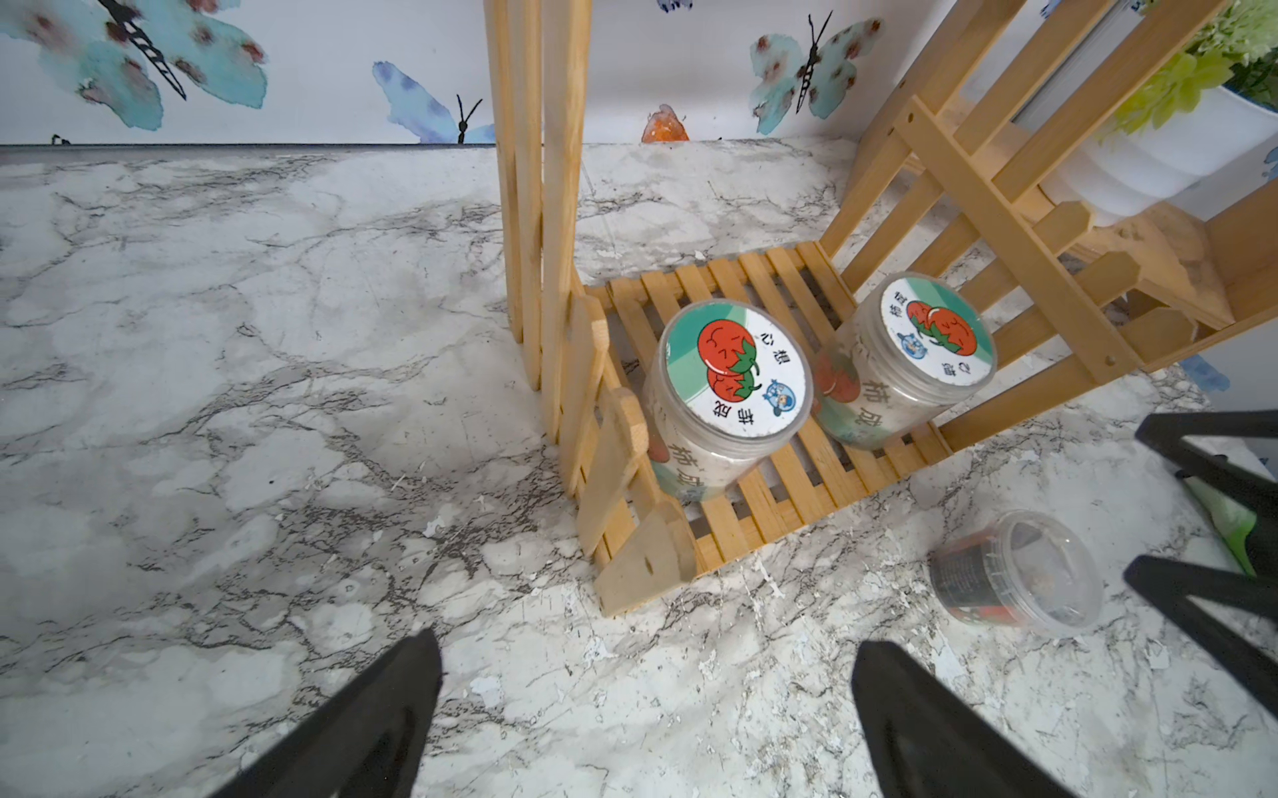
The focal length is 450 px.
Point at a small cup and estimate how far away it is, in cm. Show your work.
Location: (1017, 574)
Edges: (1007, 625), (1026, 510)
Apparent span = sqrt((1026 - 1007)**2 + (625 - 510)**2) = 117 px
Actual span ~ 6.8 cm
Depth = focal length * actual span / apparent span = 450 * 6.8 / 117 = 26.2 cm
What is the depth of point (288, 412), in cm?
27.3
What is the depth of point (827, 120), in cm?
52.7
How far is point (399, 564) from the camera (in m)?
0.253
